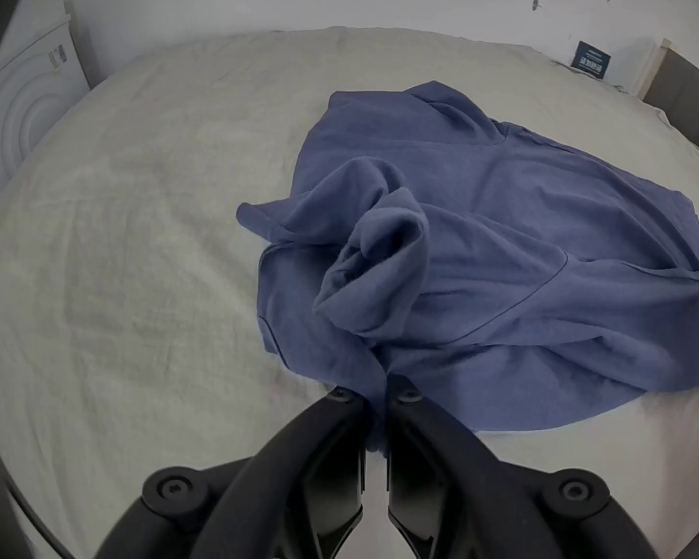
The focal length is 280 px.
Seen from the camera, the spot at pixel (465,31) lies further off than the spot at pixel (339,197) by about 41cm.
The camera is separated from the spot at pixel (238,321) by 17cm.
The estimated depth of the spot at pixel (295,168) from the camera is 22cm.
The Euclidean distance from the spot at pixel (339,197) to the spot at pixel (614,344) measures 21cm.
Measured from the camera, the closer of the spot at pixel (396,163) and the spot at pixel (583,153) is the spot at pixel (396,163).
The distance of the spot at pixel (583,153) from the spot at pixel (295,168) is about 34cm.
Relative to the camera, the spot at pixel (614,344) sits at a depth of 13cm.
